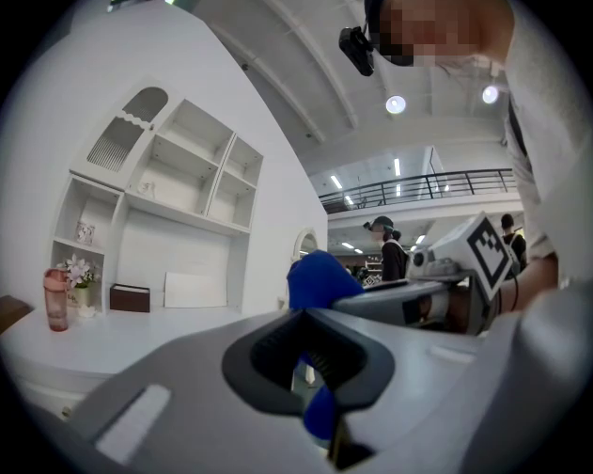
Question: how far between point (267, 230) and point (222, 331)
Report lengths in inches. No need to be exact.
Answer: 49 in.

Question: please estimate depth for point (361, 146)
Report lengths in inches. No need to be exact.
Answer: 174 in.

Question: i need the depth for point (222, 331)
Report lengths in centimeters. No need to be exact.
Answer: 6 cm.

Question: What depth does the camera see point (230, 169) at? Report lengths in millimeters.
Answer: 1021 mm.

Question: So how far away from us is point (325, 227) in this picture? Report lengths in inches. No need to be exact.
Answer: 96 in.

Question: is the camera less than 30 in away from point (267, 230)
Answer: No.

